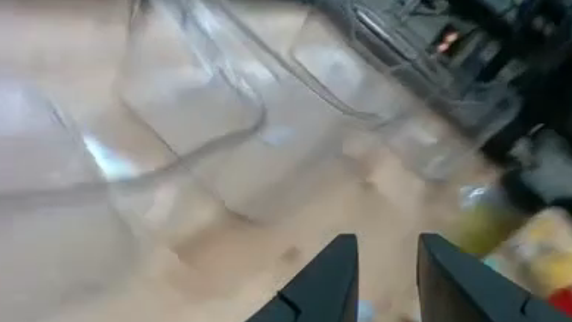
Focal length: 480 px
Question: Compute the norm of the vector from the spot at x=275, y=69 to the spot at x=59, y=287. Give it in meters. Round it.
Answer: 0.34 meters

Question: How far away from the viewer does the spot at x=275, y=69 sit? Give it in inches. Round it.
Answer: 20 inches

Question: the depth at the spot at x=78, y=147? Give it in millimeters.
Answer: 285 millimeters

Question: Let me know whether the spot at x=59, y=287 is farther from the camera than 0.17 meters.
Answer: yes

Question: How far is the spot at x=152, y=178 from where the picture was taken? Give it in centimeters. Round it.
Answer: 30 centimeters

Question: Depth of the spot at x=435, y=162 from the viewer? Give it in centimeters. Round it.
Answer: 56 centimeters

